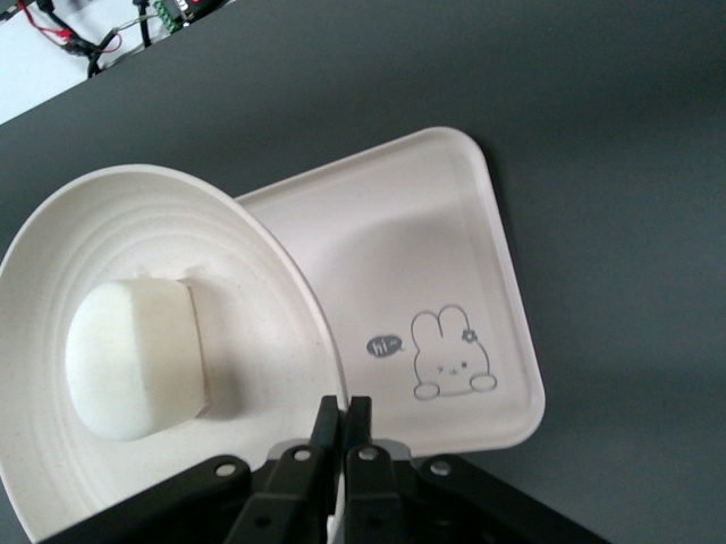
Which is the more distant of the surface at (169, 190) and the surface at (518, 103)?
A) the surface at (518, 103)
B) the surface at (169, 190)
A)

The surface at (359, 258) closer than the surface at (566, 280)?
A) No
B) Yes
A)

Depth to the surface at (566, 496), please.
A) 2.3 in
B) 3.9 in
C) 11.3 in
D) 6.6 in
C)

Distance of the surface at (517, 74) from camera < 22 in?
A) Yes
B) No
A)

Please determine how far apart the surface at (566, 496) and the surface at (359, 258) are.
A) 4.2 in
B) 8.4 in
B)

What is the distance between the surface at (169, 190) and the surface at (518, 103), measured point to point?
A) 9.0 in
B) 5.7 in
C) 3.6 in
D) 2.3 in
A)

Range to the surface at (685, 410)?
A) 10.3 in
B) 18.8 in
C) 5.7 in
A)

